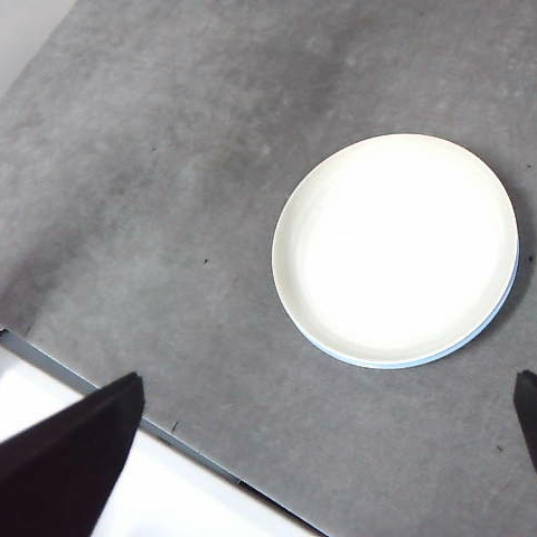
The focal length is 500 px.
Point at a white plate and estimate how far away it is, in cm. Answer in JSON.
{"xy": [395, 250], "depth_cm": 43.7}
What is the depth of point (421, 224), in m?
0.44
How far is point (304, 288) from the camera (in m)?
0.44
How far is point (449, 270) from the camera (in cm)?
41.7
